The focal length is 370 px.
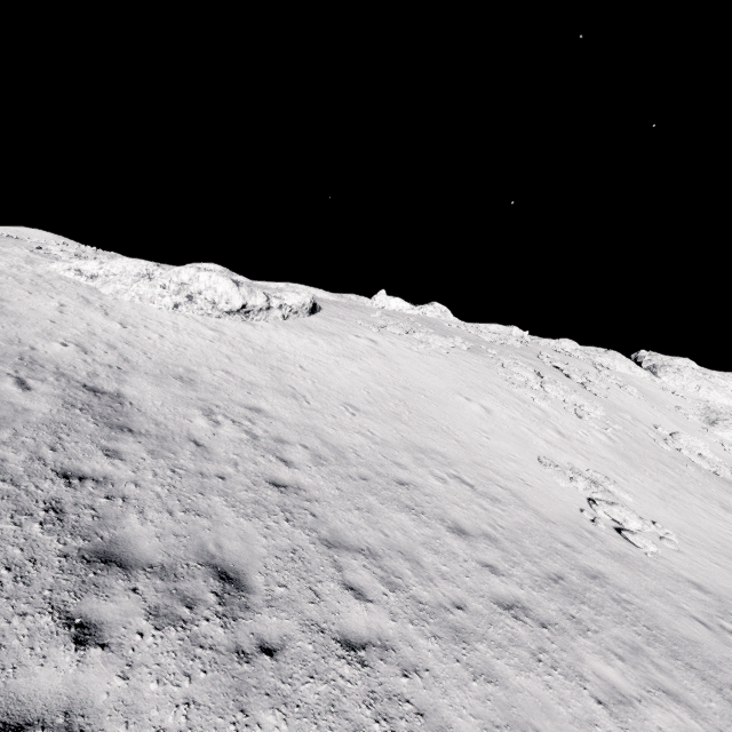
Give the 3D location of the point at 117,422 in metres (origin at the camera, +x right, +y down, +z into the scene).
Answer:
(-6.14, 1.40, 9.04)

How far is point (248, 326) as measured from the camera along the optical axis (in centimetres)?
2169

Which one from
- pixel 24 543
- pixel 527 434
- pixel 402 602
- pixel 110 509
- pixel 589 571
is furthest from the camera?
pixel 527 434

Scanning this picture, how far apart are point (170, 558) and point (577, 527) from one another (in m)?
12.8

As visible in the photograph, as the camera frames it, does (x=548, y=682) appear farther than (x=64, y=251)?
No

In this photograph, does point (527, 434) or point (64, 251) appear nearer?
point (527, 434)

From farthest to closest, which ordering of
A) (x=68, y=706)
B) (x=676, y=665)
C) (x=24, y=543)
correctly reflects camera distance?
(x=676, y=665)
(x=24, y=543)
(x=68, y=706)

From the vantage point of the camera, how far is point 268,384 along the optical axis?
1504 centimetres

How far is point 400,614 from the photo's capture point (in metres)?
6.71

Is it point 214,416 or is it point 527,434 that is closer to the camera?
point 214,416

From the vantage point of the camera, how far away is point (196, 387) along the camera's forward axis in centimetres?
1270

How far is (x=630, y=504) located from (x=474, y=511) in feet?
31.9

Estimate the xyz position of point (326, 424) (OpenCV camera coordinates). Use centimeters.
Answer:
(-145, 216, 1343)

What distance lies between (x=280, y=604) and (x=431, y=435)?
1081cm

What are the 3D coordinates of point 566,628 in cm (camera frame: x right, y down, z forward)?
(447, 584, 815)

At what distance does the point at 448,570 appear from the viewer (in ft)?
28.0

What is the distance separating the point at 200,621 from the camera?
203 inches

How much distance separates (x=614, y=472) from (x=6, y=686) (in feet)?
73.6

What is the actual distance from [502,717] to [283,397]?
1101 cm

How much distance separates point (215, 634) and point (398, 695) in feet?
9.05

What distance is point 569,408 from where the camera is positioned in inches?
957

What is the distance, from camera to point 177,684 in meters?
4.33

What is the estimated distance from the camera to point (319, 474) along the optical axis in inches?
404
